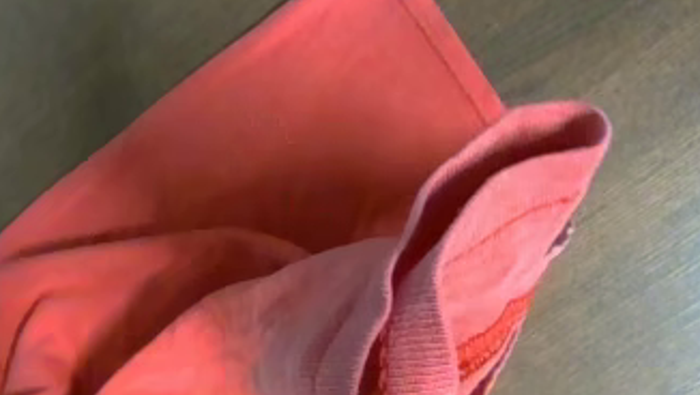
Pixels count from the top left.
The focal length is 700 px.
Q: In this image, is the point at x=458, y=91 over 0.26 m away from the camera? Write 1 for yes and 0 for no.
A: 1
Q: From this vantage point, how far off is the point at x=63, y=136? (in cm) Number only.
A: 45.4
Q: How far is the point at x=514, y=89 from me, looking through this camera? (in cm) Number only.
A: 39.1
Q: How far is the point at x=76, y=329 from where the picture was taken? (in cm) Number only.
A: 43.6
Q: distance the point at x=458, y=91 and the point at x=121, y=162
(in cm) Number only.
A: 21.5
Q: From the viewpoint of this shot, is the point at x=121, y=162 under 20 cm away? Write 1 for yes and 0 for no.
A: 0
